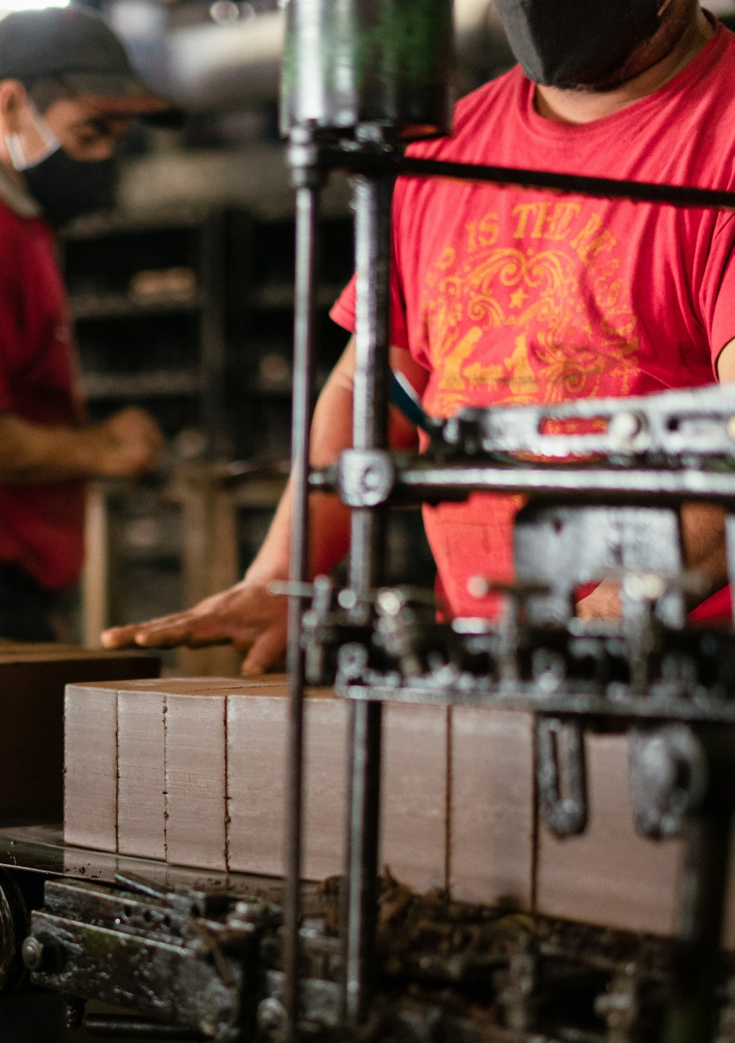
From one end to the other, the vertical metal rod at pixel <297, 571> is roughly 2.6 feet.
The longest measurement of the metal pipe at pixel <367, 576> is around 2.6 feet.
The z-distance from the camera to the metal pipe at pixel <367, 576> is 6.1 feet.
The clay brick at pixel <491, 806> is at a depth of 6.9 feet.
